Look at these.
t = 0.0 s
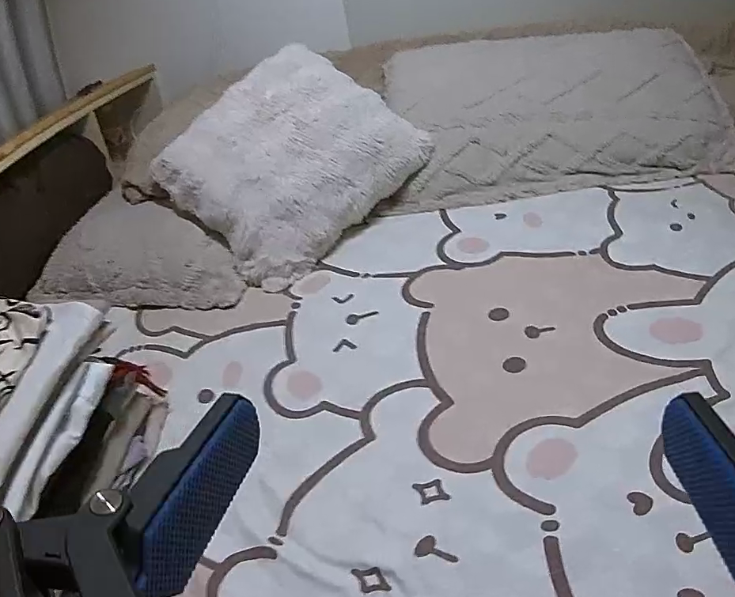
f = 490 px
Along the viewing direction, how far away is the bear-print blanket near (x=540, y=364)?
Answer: Around 18.8 inches.
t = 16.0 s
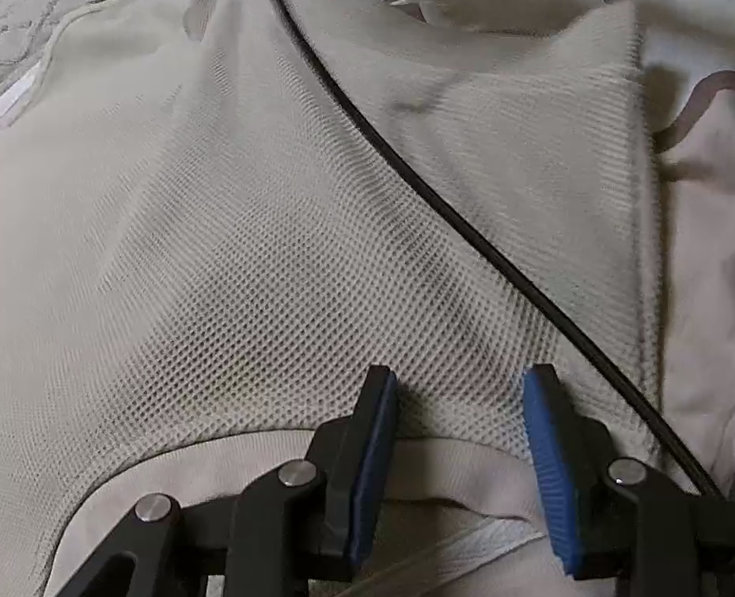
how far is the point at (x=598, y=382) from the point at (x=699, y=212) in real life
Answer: Around 2.6 inches.
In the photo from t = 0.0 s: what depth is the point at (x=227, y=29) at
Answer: Around 43.2 inches.
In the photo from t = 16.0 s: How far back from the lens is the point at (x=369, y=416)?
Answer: Around 3.9 inches.
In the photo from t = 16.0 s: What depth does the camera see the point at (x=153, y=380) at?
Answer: Around 5.5 inches.
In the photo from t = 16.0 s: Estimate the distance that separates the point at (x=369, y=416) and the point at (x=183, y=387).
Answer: Around 2.6 inches.
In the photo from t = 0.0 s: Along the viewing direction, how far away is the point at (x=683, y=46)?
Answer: Around 30.2 inches.
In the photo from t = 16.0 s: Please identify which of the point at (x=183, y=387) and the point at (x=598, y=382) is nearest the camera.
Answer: The point at (x=598, y=382).
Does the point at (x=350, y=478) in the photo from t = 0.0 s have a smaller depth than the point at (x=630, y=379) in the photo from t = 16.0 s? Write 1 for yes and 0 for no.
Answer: 0
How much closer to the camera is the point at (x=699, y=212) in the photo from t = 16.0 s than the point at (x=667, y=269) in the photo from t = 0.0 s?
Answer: 16.2 inches.
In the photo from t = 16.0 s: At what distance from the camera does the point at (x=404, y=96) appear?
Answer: Around 7.4 inches.
